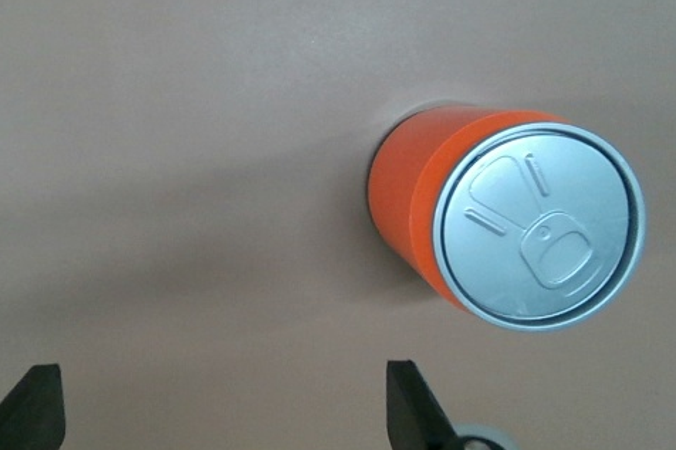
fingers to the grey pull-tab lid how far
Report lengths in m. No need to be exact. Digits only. 0.34
